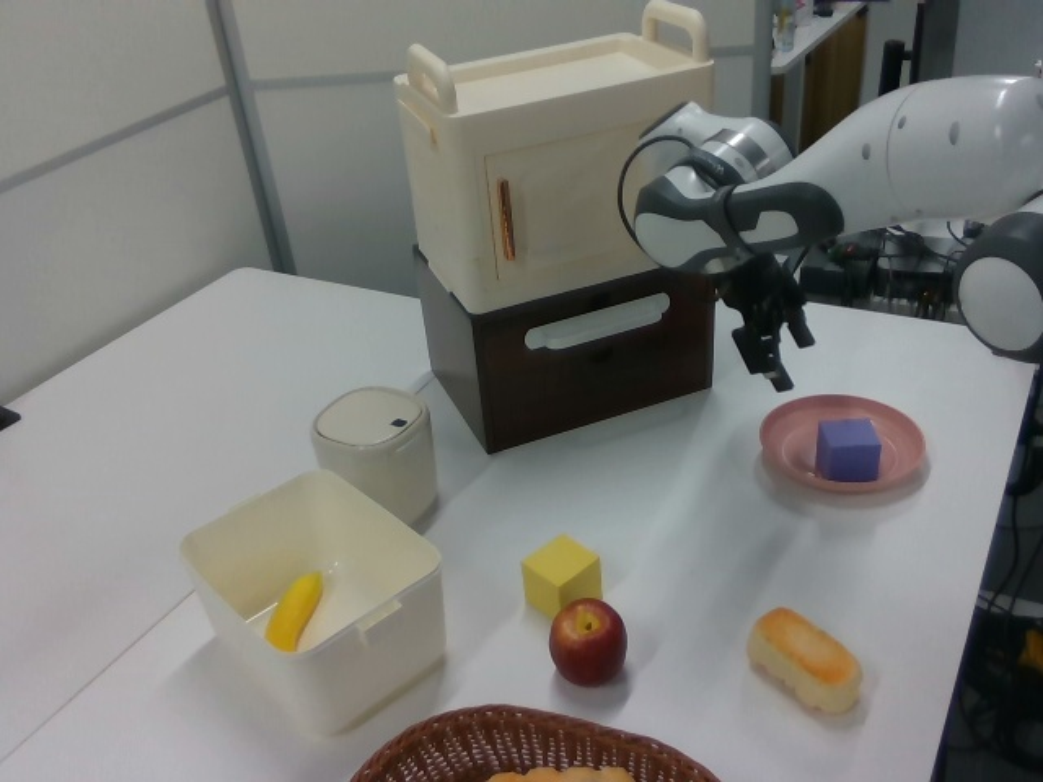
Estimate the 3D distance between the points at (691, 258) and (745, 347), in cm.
19.7
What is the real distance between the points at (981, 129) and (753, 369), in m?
0.47
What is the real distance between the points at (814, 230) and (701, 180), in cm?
16.4
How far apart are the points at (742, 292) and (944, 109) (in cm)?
41.4
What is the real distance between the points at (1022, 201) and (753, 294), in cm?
42.3
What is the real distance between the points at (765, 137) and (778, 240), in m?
0.17
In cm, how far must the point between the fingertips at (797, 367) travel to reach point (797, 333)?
4.9
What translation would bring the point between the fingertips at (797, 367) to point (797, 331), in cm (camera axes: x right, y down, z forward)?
0.6, -4.5, 2.1
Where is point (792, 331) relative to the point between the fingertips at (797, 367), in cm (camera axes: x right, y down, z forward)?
0.1, -4.5, 2.5
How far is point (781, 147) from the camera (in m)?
0.99
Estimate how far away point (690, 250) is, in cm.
96.2
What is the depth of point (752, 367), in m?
1.14
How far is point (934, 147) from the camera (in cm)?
72.7
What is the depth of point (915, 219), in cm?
79.5
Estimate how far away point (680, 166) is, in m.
0.98
